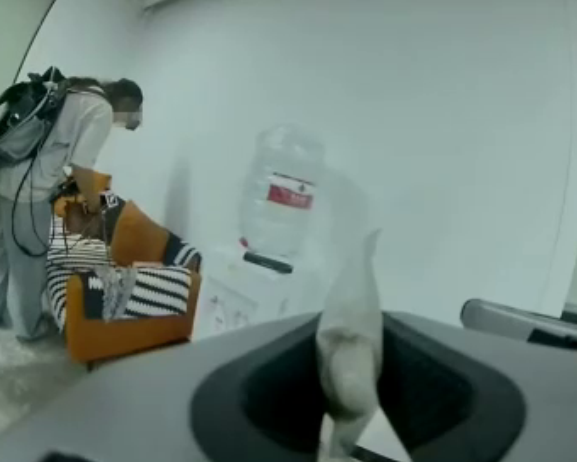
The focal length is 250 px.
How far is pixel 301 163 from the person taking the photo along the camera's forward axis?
0.873 meters

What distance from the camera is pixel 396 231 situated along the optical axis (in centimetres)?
91.8

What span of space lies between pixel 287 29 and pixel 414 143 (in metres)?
1.065

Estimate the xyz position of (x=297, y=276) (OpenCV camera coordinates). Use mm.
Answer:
(32, 165, 957)

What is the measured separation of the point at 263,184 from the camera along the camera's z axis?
2.910 ft

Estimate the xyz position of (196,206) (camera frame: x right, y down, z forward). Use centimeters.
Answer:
(-54.4, -13.4, 152.6)

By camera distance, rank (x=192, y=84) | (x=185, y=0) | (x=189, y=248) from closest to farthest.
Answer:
1. (x=189, y=248)
2. (x=192, y=84)
3. (x=185, y=0)

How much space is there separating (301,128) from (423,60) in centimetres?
65.1

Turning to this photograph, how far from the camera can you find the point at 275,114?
1249 mm

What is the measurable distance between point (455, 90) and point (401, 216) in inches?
22.79

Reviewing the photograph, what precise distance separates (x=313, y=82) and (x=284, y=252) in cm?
83.7

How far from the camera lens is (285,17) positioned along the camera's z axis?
1.266m

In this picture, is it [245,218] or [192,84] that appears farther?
[192,84]

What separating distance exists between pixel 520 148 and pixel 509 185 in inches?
6.21

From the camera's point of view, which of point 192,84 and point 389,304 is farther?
point 192,84

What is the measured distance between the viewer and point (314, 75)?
3.731 feet

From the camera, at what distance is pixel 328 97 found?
42.96 inches

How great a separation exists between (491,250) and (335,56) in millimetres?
1139

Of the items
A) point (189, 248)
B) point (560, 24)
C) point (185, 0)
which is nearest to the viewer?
point (560, 24)

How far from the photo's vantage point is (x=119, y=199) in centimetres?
204.5

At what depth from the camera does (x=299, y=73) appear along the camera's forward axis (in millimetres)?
1187

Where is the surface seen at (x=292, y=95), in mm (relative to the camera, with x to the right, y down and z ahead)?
(-2, -680, 1201)

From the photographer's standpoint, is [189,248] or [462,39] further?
[189,248]
